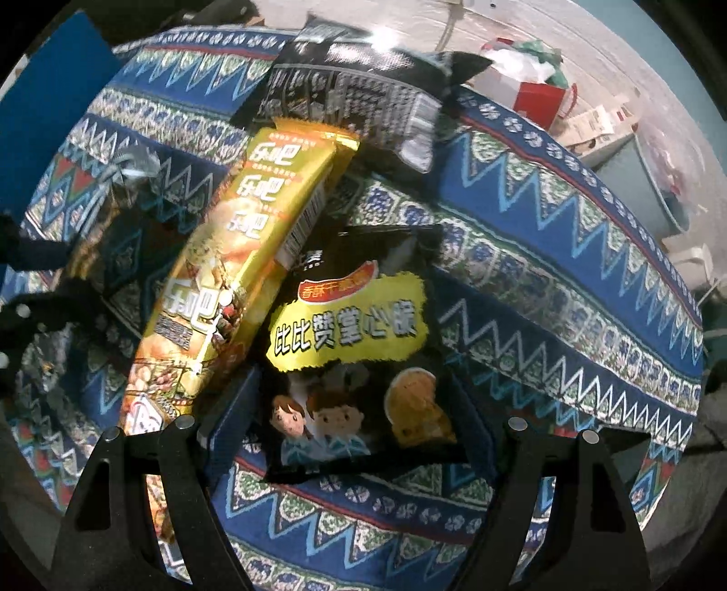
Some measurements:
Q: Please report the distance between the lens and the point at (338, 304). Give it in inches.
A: The point at (338, 304) sits about 3.7 inches away.
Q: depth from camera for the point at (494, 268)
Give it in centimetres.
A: 12.0 centimetres or so.
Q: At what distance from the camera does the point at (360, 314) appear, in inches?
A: The point at (360, 314) sits about 3.6 inches away.
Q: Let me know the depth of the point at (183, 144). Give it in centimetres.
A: 12.7 centimetres, roughly.
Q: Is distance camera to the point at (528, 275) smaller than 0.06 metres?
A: no
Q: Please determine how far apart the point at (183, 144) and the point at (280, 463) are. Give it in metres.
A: roughly 0.174 metres
